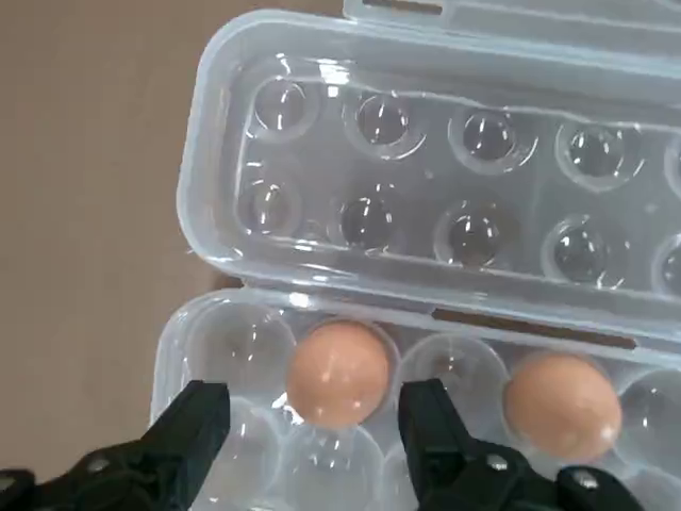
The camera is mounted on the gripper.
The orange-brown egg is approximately 4.5 centimetres in width.
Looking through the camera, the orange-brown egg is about 16.2 centimetres away.
